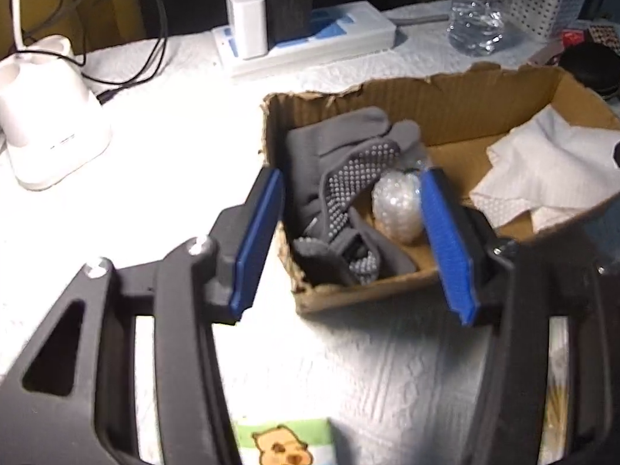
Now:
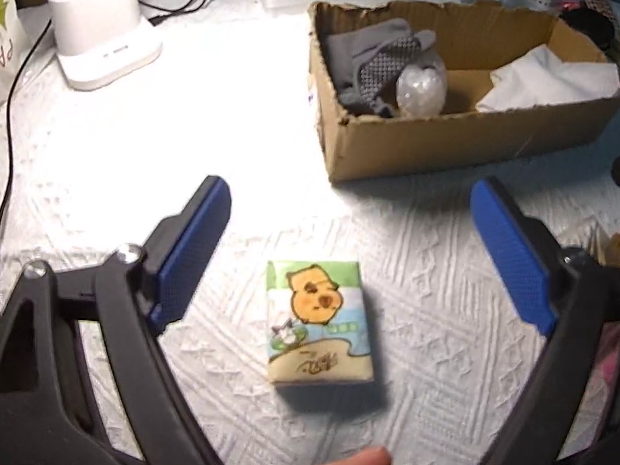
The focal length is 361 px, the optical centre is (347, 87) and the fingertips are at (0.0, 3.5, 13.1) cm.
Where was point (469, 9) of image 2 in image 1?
[461, 77]
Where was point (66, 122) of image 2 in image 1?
[20, 229]
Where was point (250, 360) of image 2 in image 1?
out of view
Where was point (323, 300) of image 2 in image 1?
[292, 458]
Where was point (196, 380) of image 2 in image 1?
out of view
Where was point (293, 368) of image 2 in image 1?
out of view
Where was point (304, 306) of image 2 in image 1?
[273, 464]
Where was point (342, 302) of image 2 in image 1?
[312, 460]
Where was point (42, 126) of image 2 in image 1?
out of view
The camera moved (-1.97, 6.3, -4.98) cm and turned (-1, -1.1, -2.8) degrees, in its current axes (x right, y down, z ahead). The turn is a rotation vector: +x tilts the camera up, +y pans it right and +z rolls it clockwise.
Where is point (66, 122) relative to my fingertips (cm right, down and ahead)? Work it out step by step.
Same point in image 1: (20, 229)
Lens distortion: too large to triangulate
Estimated depth ~ 22.1 cm
Right of the camera ~ -22.4 cm
Down from the camera ~ 2.8 cm
Offset = (right, down, depth) - fingertips = (-22.4, 2.8, 22.1) - (0.0, 3.5, 13.1) = (-22.4, -0.7, 9.0) cm
If I closed now, would that point be between the fingertips? no
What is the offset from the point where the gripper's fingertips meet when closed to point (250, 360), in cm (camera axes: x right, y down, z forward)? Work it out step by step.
Same point in image 1: out of view, so can't triangulate
Estimated depth ~ 13.5 cm
Right of the camera ~ -4.8 cm
Down from the camera ~ 13.4 cm
Offset = (right, down, depth) - fingertips = (-4.8, 13.4, 13.5) - (0.0, 3.5, 13.1) = (-4.8, 9.9, 0.4) cm
If I closed now, would that point be between the fingertips? no
